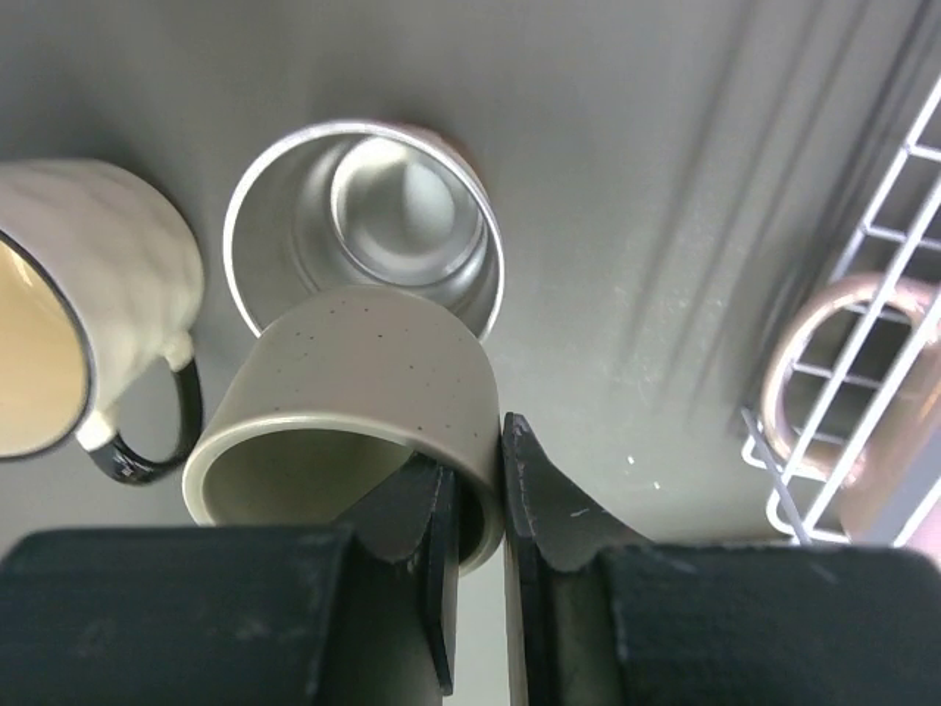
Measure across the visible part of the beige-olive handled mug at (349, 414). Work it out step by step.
Physical size ~ 5.5 cm
Opposite edges: (227, 392), (497, 442)
Size in the image = sqrt((497 - 227)**2 + (442 - 392)**2) = 275 px
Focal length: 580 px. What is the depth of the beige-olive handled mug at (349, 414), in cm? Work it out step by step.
Depth = focal length * physical size / size in the image = 580 * 5.5 / 275 = 11.6 cm
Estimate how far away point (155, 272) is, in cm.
20.6
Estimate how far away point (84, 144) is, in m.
0.226
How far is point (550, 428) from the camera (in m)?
0.276
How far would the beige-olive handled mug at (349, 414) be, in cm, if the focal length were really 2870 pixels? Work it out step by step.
Depth = focal length * physical size / size in the image = 2870 * 5.5 / 275 = 57.4 cm
